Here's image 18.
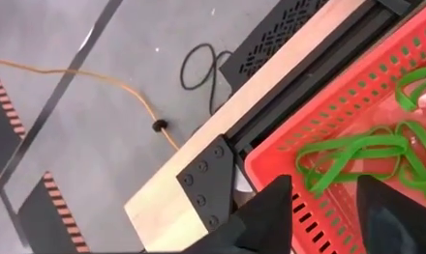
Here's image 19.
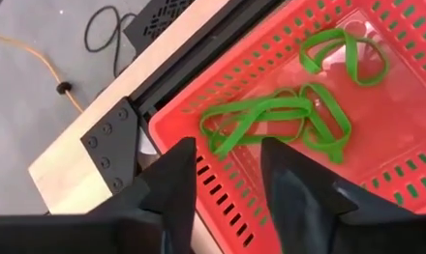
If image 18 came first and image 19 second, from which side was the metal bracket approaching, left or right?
right
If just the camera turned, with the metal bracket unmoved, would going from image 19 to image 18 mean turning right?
no
